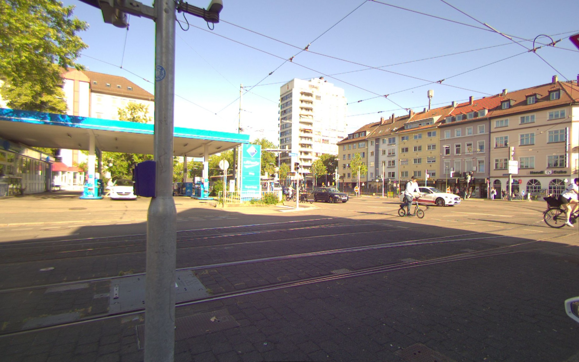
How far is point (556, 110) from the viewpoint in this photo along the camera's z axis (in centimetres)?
4648

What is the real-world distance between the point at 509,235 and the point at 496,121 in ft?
185

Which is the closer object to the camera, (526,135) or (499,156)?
(526,135)

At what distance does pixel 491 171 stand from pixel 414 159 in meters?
17.1

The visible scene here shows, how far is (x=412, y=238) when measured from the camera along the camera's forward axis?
303 inches

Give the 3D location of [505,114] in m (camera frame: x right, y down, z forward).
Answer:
(37.81, -11.66, 52.48)

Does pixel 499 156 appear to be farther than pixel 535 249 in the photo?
Yes

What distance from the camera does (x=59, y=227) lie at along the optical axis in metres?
9.00

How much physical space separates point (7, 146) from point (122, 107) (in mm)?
30757

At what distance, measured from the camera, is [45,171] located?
122ft

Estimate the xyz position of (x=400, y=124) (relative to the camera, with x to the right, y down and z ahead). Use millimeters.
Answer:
(27155, -14024, 73744)

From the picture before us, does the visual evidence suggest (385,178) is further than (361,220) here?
Yes

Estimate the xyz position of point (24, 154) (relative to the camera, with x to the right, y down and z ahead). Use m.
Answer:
(-24.17, -2.47, 26.83)

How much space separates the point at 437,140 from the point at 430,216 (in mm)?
57262

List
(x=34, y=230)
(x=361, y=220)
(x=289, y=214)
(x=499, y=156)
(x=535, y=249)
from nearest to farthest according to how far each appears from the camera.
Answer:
(x=535, y=249), (x=34, y=230), (x=361, y=220), (x=289, y=214), (x=499, y=156)

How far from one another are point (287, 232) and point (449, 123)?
63.5 m

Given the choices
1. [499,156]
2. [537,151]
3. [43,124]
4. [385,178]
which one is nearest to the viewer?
[43,124]

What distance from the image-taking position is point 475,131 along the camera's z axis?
56.8 metres

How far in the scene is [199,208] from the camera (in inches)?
618

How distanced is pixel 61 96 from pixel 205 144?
36.1 m

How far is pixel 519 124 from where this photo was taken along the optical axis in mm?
50643

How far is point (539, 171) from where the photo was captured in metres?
48.1

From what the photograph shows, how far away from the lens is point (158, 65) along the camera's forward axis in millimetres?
1599
